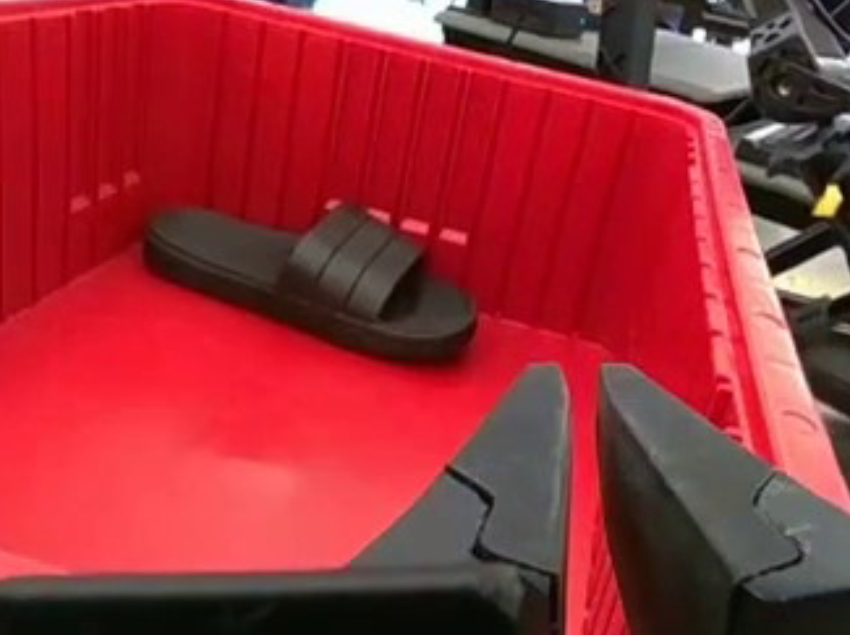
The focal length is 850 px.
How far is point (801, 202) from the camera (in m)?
1.102
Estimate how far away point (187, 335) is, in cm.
54.3
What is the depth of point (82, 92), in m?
0.551
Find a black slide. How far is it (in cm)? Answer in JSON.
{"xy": [336, 278], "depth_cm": 57.5}
